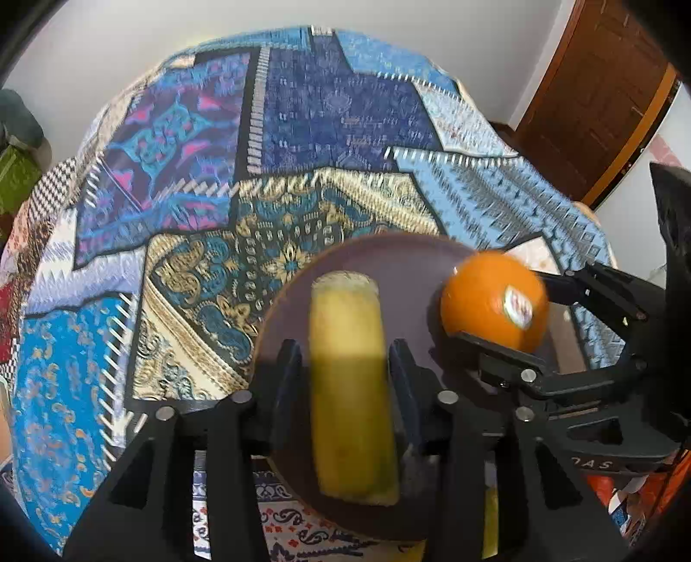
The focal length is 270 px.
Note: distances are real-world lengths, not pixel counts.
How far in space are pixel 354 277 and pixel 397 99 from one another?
26.3cm

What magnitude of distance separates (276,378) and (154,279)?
12.9 cm

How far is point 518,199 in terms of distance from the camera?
0.709 ft

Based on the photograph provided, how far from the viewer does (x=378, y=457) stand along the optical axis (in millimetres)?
86

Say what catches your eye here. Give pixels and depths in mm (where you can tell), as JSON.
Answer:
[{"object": "brown door", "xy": [605, 87]}, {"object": "patchwork cloth", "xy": [302, 130], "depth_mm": 227}, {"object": "dark brown plate", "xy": [402, 268], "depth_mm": 161}]

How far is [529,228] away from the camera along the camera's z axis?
0.190 metres

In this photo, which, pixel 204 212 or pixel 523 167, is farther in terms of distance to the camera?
pixel 523 167

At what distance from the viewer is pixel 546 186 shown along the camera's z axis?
227 millimetres

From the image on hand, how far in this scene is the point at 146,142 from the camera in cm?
19.9

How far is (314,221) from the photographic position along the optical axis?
19.1cm

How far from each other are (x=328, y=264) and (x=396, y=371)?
7.9 centimetres

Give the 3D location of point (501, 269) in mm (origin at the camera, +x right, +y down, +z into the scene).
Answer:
(79, -5, 119)

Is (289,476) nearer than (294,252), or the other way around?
(289,476)

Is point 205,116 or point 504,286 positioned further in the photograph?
point 205,116

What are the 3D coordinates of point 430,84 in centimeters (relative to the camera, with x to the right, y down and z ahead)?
(12.4, -28.5, 30.0)

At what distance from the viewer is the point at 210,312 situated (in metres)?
0.142

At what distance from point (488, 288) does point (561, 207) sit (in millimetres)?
189

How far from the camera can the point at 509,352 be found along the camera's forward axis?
0.320ft
